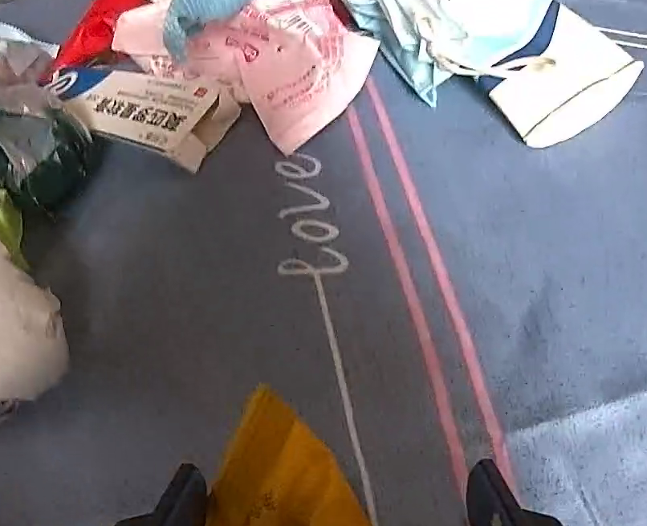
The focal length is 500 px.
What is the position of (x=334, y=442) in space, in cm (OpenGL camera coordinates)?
(0.3, -5.6, -14.9)

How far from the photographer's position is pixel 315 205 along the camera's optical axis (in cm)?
20.0

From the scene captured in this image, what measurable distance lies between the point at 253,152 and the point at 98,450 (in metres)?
0.141

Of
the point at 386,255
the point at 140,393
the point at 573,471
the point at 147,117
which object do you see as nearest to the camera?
the point at 573,471

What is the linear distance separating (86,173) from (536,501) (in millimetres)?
232

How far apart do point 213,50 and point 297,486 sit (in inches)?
7.65

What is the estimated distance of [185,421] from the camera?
0.514 ft

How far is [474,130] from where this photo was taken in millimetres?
215

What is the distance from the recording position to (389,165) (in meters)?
0.208

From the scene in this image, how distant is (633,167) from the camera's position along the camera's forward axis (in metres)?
0.199

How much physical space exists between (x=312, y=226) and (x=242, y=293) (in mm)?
38

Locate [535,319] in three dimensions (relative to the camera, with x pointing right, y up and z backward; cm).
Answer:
(7.5, -1.8, -16.4)

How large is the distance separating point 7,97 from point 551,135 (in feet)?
0.832

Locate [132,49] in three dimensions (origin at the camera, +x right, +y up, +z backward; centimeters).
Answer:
(-9.7, 11.3, -22.5)

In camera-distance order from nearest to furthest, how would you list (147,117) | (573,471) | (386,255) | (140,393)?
(573,471) < (140,393) < (386,255) < (147,117)

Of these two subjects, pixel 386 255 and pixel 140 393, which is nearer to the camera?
pixel 140 393

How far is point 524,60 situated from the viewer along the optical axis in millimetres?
203

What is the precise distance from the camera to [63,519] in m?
0.140

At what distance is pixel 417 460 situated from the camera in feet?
0.469

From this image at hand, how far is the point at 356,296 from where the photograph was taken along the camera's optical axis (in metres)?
0.176

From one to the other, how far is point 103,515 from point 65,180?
14.6 centimetres

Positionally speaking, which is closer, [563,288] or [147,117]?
[563,288]

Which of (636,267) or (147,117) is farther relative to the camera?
(147,117)
